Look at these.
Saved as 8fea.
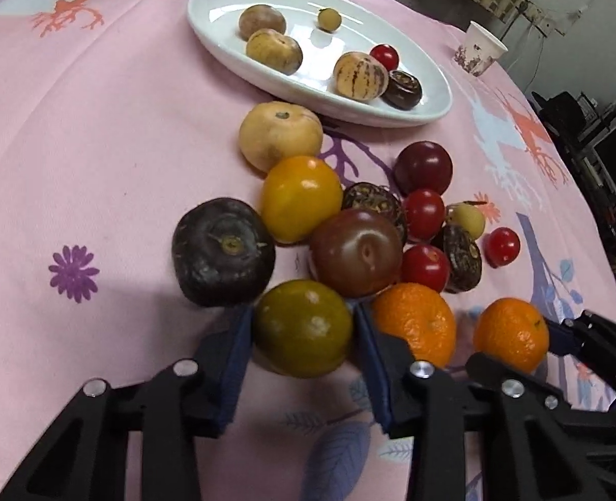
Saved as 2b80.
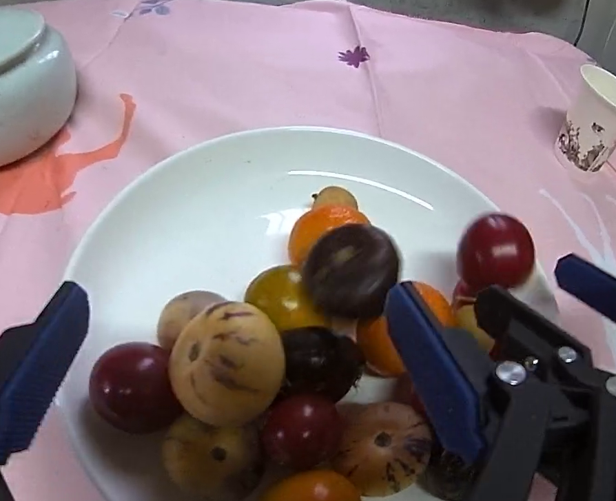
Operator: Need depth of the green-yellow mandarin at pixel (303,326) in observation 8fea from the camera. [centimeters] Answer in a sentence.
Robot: The green-yellow mandarin at pixel (303,326) in observation 8fea sits about 10.8 centimeters away.
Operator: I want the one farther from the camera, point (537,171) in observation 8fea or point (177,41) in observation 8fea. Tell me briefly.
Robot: Looks like point (537,171) in observation 8fea.
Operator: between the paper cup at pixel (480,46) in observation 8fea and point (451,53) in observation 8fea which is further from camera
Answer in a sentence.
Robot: Point (451,53) in observation 8fea is deeper.
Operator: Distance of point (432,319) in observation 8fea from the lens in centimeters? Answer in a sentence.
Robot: Its depth is about 12.3 centimeters.
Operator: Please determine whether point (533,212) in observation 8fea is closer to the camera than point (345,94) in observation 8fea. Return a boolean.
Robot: false
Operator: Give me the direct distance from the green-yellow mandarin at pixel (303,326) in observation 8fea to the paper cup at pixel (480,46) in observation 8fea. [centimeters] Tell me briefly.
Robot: Looks like 47.9 centimeters.
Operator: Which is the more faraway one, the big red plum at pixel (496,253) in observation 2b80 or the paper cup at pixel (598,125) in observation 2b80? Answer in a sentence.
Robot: The paper cup is deeper.
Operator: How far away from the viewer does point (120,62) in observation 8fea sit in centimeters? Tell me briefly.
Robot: Estimated at 16.5 centimeters.
